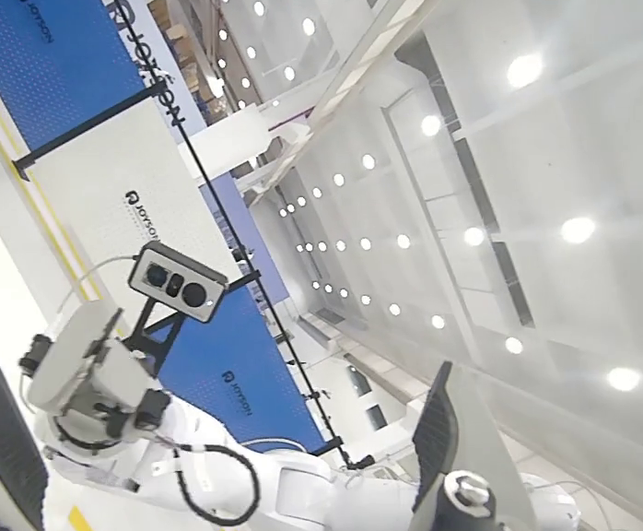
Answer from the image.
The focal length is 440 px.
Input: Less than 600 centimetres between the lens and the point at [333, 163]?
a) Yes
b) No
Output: b)
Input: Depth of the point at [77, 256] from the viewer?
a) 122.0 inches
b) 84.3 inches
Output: a)
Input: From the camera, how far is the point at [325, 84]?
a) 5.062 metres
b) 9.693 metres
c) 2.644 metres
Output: b)
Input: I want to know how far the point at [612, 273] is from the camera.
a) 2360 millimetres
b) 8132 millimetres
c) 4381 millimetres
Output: b)
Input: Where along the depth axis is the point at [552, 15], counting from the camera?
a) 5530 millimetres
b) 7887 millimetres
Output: b)
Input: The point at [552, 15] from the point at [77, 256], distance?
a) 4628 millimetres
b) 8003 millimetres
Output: b)
